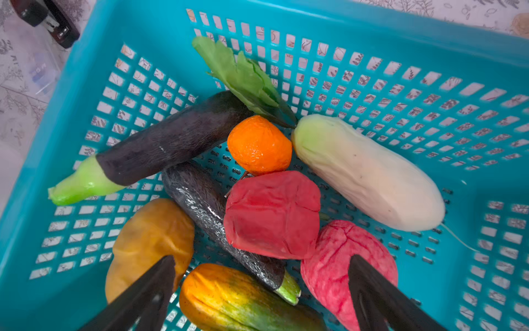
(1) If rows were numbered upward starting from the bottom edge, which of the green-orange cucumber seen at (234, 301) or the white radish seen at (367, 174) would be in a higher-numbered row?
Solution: the white radish
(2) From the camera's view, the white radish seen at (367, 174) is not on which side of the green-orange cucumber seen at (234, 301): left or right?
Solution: left
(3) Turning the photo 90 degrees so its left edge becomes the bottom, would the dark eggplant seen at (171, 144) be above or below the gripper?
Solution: below
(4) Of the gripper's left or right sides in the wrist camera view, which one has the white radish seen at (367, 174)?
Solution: right
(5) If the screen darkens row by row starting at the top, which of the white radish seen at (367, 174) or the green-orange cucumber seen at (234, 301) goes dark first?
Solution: the white radish
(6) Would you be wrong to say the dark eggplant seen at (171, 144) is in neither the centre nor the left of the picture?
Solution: yes
